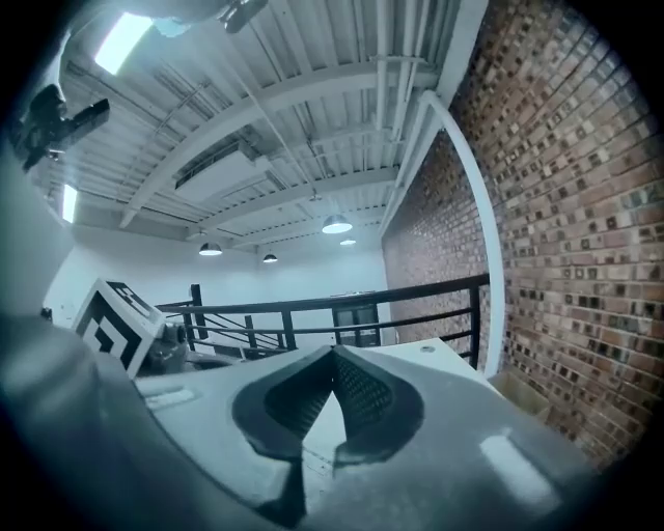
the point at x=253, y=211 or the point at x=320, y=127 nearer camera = the point at x=320, y=127
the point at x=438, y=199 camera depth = 1.53 meters
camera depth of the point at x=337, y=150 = 2.05 meters
